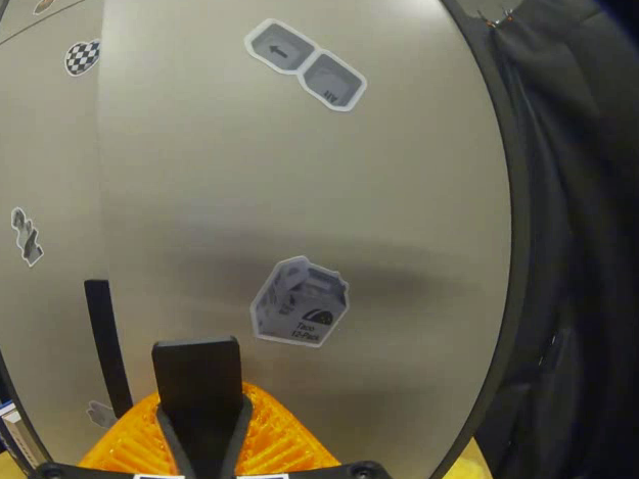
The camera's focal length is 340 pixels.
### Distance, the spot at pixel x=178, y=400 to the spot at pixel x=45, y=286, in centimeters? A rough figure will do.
24 centimeters

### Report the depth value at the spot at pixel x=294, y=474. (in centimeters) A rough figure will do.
7 centimeters

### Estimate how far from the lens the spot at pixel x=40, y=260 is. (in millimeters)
223 millimeters

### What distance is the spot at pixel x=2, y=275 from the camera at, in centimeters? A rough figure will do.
22 centimeters

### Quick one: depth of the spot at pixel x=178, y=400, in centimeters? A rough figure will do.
11 centimeters

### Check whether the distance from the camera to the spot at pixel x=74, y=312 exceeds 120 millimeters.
yes

